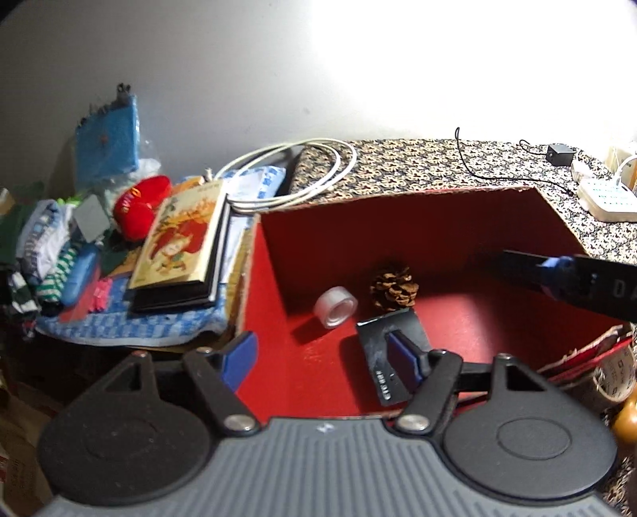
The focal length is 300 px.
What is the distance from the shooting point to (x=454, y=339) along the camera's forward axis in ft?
0.911

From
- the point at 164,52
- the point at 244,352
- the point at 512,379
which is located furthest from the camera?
the point at 164,52

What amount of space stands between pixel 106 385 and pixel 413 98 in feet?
2.092

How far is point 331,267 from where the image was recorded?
300mm

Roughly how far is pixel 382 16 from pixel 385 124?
0.776 feet

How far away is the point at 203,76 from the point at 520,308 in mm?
687

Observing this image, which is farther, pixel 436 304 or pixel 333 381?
pixel 436 304

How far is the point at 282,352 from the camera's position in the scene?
27.5cm

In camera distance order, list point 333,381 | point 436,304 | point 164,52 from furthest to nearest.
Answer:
point 164,52 > point 436,304 > point 333,381

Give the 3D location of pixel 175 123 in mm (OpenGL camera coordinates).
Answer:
(-355, 325, -562)

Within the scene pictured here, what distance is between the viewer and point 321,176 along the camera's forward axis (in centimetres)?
51.1

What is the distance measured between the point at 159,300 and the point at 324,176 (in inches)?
12.53

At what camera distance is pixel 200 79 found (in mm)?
493

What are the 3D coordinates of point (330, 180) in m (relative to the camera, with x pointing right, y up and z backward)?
(0.002, 0.135, -0.466)

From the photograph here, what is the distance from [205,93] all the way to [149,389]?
641 millimetres

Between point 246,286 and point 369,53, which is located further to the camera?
point 369,53

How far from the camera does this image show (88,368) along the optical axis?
2.430 feet

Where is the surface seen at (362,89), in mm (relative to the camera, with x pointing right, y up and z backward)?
(66, 350, -516)

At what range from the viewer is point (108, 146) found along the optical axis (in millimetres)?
506

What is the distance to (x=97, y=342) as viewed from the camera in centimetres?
34.5

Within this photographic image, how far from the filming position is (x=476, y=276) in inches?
12.75

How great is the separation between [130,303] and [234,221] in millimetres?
217

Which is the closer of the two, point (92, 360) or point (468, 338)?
point (468, 338)
